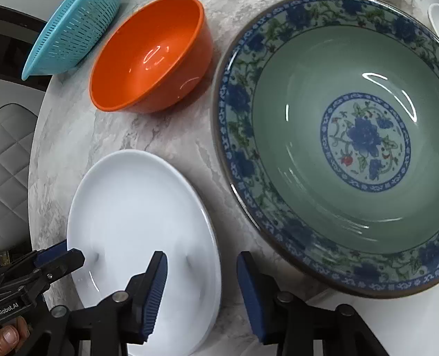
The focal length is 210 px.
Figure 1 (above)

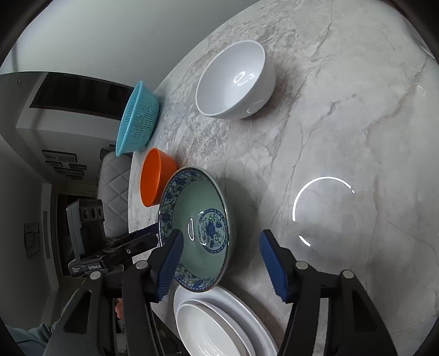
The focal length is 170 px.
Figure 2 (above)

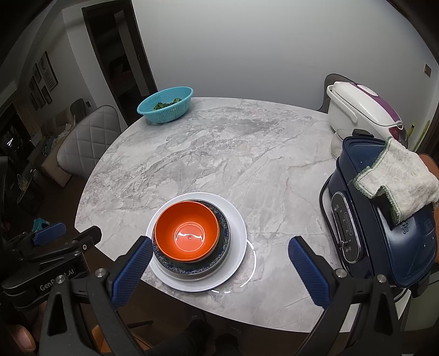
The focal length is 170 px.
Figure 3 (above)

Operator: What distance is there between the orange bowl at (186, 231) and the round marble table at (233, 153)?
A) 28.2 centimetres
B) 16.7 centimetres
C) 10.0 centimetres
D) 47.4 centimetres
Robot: A)
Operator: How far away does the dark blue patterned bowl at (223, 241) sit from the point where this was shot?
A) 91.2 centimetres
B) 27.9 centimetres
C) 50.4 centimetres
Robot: B)
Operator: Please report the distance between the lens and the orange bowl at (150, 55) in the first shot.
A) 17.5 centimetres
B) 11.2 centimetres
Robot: A)
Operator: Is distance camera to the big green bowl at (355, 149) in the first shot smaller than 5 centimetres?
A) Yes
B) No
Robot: B)
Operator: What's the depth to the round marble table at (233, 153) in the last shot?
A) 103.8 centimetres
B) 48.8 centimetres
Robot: B)
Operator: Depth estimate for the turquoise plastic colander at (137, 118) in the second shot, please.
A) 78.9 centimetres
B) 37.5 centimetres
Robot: B)
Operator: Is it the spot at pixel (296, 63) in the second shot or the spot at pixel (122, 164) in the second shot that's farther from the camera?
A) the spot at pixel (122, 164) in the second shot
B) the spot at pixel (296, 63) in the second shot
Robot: A)
